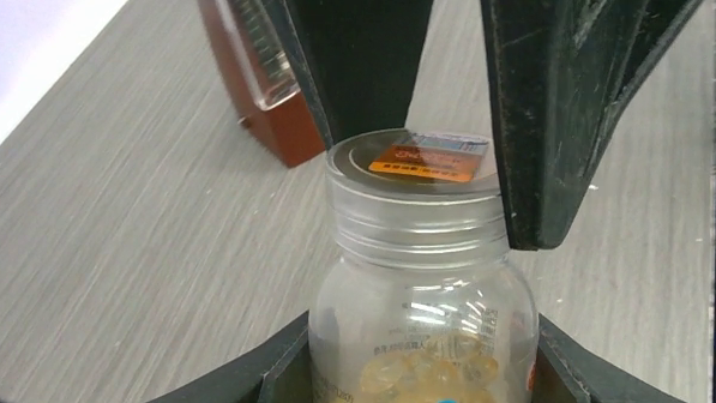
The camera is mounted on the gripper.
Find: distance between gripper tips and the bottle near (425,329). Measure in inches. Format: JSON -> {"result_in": 2.1}
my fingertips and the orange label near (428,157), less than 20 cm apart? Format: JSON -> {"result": true}
